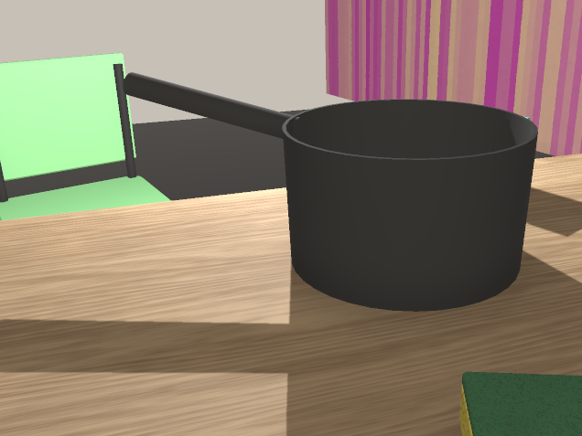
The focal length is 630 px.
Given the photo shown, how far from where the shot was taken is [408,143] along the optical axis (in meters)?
0.600

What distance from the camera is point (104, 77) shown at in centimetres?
190.6

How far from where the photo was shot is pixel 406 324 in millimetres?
436

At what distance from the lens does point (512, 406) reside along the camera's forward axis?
1.001 feet

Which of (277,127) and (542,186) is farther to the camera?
(542,186)

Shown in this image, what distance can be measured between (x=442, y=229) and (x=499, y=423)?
159 millimetres

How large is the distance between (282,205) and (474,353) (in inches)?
12.08

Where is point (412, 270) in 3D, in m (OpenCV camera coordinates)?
(0.085, 0.037, 0.438)

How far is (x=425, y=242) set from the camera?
429mm

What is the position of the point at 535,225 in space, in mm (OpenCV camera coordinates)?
(232, 7, 587)

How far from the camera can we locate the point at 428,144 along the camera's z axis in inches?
23.42

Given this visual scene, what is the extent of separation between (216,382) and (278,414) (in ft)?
0.162

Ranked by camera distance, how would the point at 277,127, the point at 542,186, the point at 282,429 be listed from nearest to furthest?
the point at 282,429 → the point at 277,127 → the point at 542,186

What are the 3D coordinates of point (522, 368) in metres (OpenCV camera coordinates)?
(0.143, 0.093, 0.383)

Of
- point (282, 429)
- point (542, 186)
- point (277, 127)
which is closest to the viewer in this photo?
point (282, 429)

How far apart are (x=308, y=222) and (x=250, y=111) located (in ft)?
0.422

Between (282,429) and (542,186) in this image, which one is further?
(542,186)

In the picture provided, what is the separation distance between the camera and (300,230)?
1.592 feet

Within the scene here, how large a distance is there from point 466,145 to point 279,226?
192 mm

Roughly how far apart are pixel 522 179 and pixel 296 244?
0.583ft

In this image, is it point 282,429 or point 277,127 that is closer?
point 282,429

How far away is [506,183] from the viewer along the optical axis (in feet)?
1.412

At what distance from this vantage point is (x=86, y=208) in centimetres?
178.8
